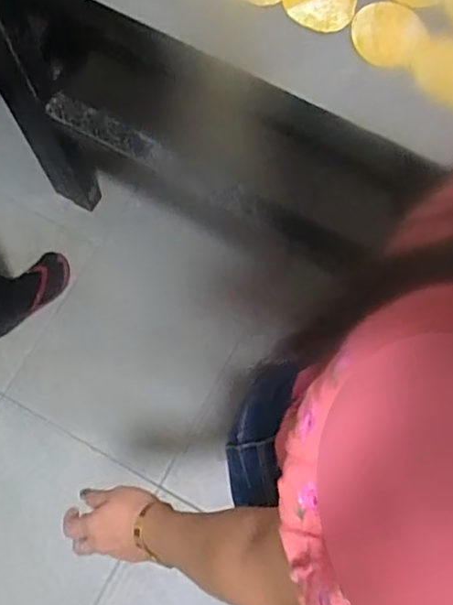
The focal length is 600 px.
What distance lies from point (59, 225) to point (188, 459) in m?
0.61

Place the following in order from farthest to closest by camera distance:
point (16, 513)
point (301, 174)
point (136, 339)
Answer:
point (136, 339) > point (16, 513) > point (301, 174)

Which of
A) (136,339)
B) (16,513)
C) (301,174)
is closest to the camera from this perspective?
(301,174)

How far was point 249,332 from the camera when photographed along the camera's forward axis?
1.40 m

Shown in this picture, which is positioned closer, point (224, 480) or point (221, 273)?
point (224, 480)

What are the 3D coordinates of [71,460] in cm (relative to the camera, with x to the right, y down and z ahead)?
(-32.3, 32.9, 125.7)

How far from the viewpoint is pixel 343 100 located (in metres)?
0.61

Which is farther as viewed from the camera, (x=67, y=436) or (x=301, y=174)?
(x=67, y=436)

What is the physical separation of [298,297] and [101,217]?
0.51 meters

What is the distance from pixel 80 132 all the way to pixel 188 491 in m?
0.75

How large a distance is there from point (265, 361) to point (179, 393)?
0.676ft

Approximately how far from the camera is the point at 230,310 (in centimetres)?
142.8

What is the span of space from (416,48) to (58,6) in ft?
1.41

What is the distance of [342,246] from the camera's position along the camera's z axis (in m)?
1.02

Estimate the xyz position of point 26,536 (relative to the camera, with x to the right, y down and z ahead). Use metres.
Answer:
(-0.405, 0.472, 1.223)

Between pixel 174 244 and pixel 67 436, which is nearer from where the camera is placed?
pixel 67 436

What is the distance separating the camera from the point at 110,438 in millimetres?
1283

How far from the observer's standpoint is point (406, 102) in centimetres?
61.5

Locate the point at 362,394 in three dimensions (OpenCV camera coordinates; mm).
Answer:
(52, 35, 230)

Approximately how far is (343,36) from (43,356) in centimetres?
97.1

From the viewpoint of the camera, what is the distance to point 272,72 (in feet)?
2.01

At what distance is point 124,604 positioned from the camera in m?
1.21

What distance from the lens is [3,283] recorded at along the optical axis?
1276 mm
